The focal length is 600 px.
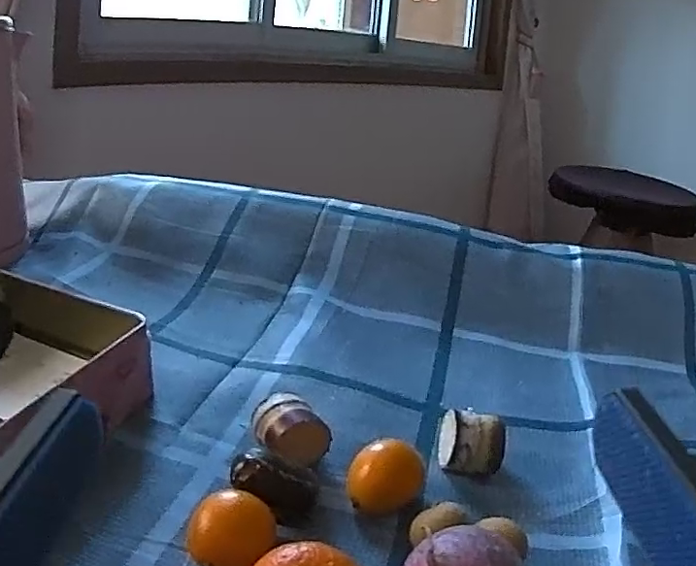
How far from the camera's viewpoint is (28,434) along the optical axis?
9.2 centimetres

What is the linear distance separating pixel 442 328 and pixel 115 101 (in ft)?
3.62

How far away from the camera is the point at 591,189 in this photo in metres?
2.01

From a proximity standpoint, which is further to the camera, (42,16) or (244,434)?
(42,16)

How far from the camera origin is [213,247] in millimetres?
521

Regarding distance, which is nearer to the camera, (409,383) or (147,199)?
(409,383)

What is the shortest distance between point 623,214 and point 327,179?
1069 millimetres

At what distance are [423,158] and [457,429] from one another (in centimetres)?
200.0

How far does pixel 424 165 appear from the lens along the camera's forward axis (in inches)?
87.55

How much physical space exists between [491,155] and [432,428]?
238.6 centimetres

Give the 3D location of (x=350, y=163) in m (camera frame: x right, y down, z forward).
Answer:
(0.010, -0.392, 1.930)

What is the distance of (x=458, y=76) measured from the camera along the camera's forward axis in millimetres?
2202

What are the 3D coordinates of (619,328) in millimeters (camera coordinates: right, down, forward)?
(223, 41, 454)

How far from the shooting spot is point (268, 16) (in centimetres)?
155.5

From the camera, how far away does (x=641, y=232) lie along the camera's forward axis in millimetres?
2010

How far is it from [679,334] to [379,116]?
1636 millimetres

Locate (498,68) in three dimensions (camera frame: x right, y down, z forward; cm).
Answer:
(65.6, -91.8, 239.6)

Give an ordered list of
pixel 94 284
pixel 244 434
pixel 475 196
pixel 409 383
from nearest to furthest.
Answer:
pixel 244 434 < pixel 409 383 < pixel 94 284 < pixel 475 196

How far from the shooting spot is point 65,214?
1.856ft

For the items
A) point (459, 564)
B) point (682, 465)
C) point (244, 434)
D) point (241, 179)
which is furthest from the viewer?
point (241, 179)

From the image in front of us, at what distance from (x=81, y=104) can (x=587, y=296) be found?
1.16 m

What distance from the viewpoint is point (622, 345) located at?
44.8 centimetres

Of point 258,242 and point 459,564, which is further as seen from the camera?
point 258,242
